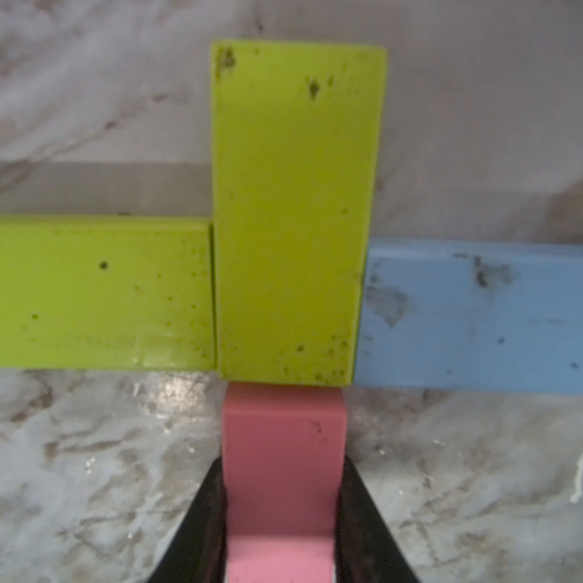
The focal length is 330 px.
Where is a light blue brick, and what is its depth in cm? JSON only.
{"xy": [504, 319], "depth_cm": 6.6}
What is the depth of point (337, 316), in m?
0.07
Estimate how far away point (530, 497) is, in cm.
9.8
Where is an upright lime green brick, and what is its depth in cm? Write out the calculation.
Pixel: (293, 202)
Edge pixels: (213, 209), (370, 216)
Size in the image = √((370 - 213)² + (216 - 209)²) = 157 px
Actual size ≈ 2.9 cm
Depth = focal length × actual size / size in the image = 330 × 2.9 / 157 = 6.1 cm
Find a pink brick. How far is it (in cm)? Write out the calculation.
Pixel: (285, 455)
Edge pixels: (223, 482), (341, 482)
Size in the image = 341 - 223 = 118 px
Actual size ≈ 2.7 cm
Depth = focal length × actual size / size in the image = 330 × 2.7 / 118 = 7.6 cm
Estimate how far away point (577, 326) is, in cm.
6.6
